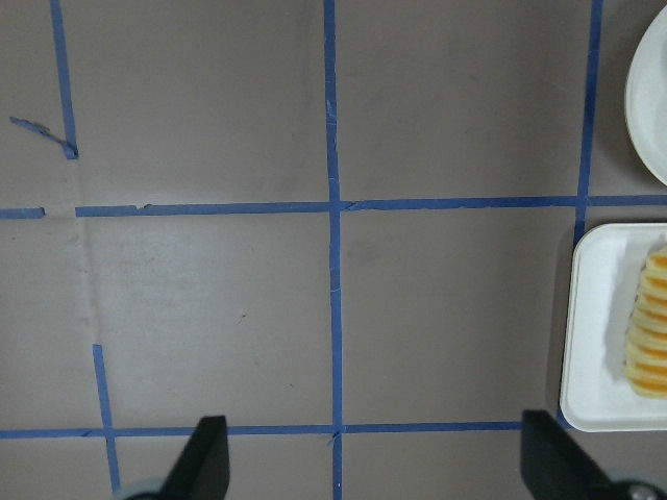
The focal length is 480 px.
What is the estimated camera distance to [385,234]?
472 millimetres

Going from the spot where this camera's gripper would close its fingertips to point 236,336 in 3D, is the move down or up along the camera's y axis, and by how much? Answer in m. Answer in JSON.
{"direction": "down", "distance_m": 0.031}

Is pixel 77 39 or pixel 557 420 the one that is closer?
pixel 77 39

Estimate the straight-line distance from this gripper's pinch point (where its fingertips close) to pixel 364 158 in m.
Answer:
0.329

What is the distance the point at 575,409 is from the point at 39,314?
1.850 ft

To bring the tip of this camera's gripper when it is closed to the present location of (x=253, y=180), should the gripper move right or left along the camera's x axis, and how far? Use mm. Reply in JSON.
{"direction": "left", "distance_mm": 90}

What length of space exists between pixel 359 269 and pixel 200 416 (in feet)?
0.762

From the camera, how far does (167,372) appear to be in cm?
50.4

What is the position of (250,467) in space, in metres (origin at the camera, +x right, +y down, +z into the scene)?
(-0.093, 0.237, 0.529)

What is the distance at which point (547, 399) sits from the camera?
1.675 ft

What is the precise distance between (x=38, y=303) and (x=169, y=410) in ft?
0.565

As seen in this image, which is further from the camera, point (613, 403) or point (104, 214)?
point (613, 403)

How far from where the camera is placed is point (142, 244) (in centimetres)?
47.4

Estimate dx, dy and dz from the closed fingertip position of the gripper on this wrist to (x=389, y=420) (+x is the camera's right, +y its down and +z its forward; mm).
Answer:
(45, 124, 356)

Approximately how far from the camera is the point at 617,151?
45.4 cm

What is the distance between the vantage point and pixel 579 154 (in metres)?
0.455

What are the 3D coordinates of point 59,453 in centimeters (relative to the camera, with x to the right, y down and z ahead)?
(-30.1, 22.2, 52.6)

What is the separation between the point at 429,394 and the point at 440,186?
21.7 centimetres

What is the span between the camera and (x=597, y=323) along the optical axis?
1.604 ft

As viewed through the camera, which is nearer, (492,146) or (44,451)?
(492,146)

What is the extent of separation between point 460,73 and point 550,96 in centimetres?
8.6

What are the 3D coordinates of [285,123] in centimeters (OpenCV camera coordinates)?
(-4.7, -11.7, 44.9)

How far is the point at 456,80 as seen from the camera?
440 mm

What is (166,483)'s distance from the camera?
0.112 m

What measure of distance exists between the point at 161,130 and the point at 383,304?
27.0 cm
